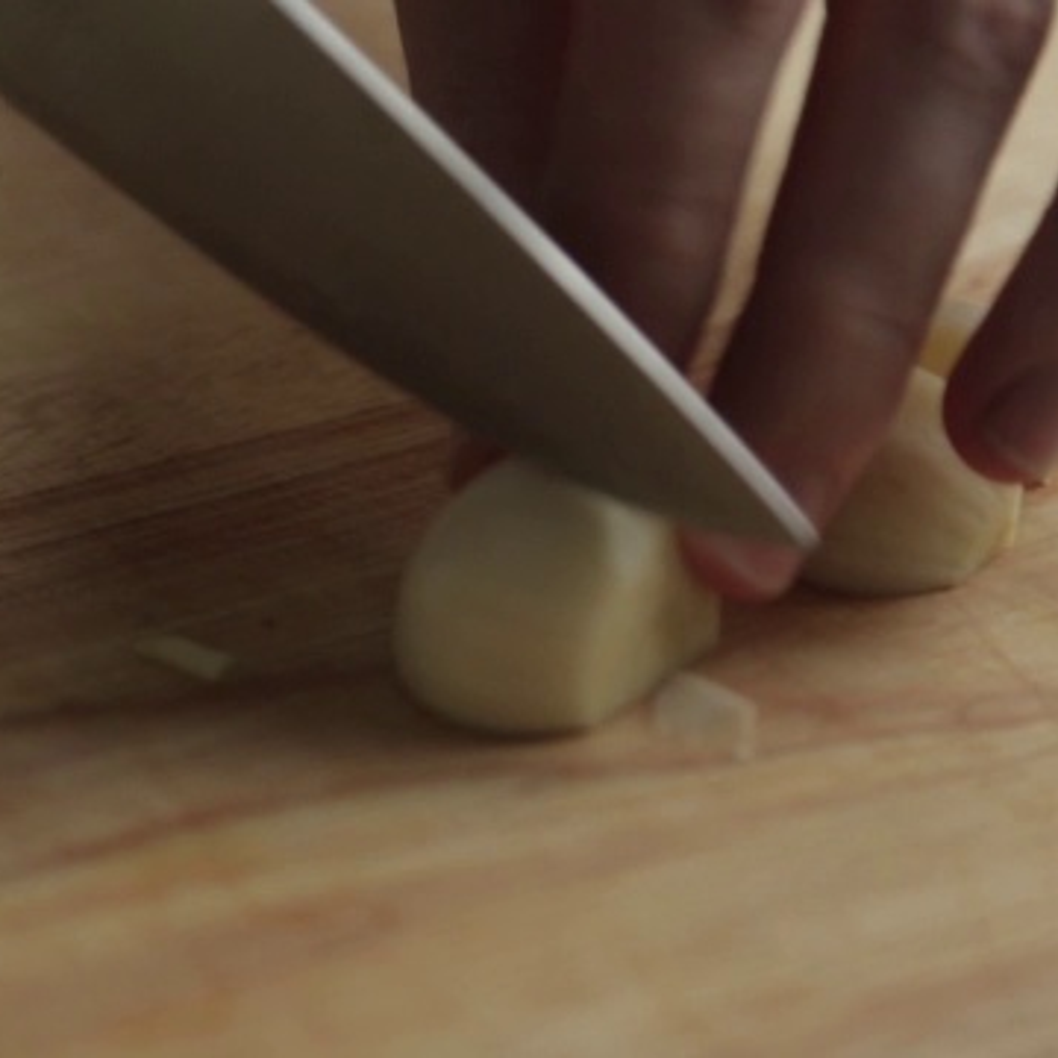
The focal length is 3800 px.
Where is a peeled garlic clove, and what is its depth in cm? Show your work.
Pixel: (545, 606)
Endpoints: (398, 618), (712, 595)
Apparent span = sqrt((712 - 398)^2 + (618 - 595)^2) = 315 px
True span ≈ 2.5 cm
Depth = focal length * true span / apparent span = 3800 * 2.5 / 315 = 30.2 cm
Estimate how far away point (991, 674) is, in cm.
30.8
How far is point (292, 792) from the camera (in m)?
0.30
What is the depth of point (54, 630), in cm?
31.6
